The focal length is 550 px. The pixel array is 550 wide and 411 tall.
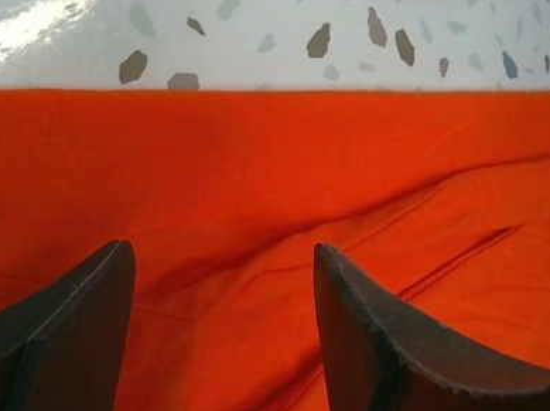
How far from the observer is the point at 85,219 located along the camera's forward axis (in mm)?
182

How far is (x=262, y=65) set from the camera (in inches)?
8.96

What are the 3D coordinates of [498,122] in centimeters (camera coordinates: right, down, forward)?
(13.5, -5.1, 33.4)

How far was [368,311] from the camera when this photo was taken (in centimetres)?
9.6

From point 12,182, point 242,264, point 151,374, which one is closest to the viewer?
point 12,182

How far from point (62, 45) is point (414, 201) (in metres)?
0.18

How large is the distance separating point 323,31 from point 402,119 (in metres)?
0.06

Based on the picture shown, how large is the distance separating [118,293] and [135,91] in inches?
3.39

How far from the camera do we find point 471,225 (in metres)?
0.31

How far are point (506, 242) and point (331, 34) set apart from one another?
176mm

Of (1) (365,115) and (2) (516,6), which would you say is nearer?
(1) (365,115)

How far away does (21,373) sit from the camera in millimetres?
75

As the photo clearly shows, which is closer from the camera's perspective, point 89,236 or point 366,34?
point 89,236

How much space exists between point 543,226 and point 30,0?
33.0cm

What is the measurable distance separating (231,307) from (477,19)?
22.9 centimetres

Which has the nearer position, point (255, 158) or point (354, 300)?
point (354, 300)

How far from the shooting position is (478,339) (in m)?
0.32

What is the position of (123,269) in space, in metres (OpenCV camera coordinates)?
(-0.037, 0.015, 0.134)

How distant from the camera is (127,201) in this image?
7.49 inches

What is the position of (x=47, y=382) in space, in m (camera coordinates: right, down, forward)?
(-0.035, 0.027, 0.084)

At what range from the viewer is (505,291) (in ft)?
1.13

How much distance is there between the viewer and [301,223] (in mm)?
240

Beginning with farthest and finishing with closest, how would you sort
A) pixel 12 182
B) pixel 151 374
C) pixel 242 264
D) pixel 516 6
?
1. pixel 516 6
2. pixel 242 264
3. pixel 151 374
4. pixel 12 182
